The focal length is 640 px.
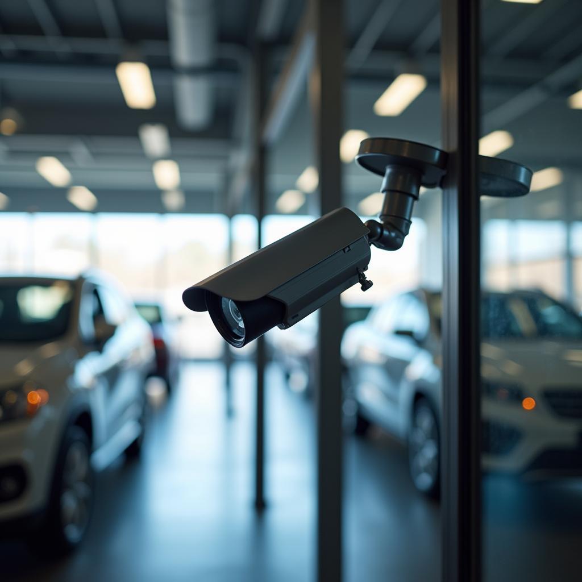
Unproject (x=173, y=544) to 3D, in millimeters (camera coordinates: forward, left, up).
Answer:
(3744, 686, -1475)

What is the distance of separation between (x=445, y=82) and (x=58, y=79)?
8.83 meters

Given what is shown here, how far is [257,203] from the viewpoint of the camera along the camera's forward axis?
4.69 meters

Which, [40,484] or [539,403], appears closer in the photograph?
[539,403]

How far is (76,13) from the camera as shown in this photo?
21.6ft

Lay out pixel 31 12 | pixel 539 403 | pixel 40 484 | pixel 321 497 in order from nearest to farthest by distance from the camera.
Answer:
pixel 539 403, pixel 321 497, pixel 40 484, pixel 31 12

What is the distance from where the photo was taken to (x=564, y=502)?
35.5 inches

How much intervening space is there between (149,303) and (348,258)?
384 inches

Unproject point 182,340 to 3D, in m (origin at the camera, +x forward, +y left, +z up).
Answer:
(14.73, 2.48, -1.12)

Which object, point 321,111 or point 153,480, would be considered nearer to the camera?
point 321,111

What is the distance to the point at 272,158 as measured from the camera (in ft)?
16.3

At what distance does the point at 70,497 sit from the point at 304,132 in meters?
8.19

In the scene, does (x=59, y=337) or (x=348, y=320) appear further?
(x=348, y=320)

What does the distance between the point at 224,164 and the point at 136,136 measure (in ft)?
6.66

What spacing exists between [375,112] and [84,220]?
10.7 meters

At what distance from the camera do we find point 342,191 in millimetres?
2588

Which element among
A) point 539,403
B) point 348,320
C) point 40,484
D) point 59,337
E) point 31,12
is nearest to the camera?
point 539,403

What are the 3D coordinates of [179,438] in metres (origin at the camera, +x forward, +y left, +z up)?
(6.68, 1.15, -1.53)

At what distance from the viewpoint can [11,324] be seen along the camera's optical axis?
158 inches

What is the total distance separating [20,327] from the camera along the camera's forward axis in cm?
396

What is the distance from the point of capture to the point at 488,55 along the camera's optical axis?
109 cm

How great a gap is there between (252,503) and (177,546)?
0.91 m

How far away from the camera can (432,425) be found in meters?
4.45
